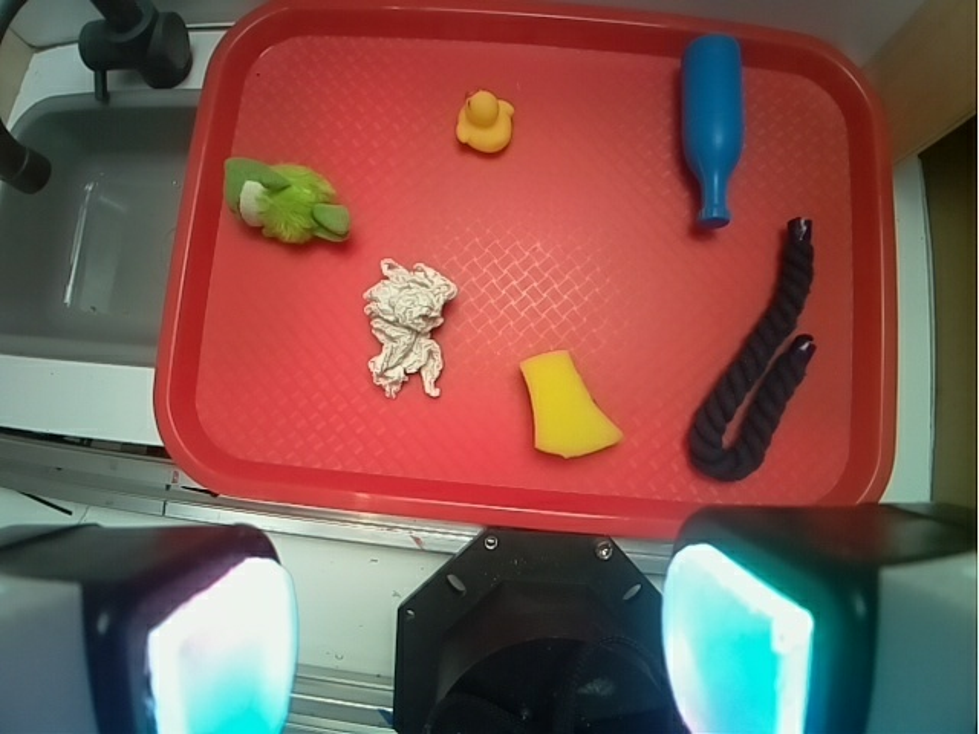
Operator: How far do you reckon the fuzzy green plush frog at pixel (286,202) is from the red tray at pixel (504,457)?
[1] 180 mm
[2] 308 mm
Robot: 1
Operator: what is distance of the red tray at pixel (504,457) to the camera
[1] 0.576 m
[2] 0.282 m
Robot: 2
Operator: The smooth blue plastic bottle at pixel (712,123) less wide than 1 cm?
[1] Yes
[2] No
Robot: 2
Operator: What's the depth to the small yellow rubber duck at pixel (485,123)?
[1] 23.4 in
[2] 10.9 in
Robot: 2
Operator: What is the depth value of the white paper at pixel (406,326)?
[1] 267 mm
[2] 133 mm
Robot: 1
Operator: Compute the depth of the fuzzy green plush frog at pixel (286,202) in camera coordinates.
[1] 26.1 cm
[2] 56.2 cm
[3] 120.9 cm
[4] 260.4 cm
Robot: 1
